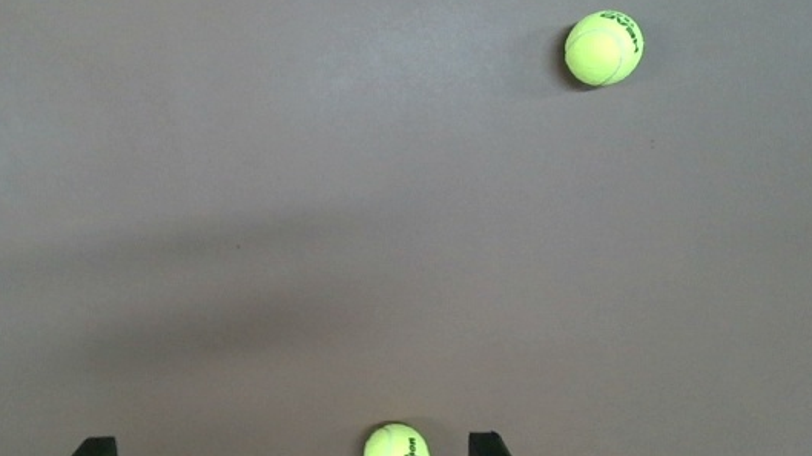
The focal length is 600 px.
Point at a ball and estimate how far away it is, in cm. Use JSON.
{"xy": [604, 43], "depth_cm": 52.4}
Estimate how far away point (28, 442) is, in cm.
65.6
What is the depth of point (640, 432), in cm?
64.7
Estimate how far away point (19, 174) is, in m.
0.606
